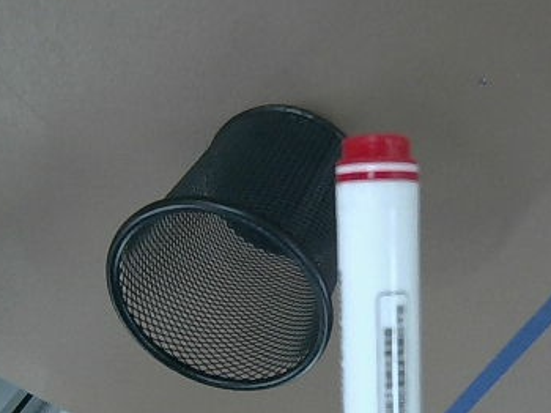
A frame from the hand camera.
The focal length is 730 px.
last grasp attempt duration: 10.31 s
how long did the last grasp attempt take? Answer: The last grasp attempt took 10.31 s.
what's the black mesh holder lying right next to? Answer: a red and white marker
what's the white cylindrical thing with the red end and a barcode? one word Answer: marker
please estimate depth for the tilted cup at pixel x=229, y=271
(Unit: centimetres) No need to be exact. Write numbers in words. Answer: thirty-six centimetres
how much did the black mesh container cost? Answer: Can't tell its price from the photo.
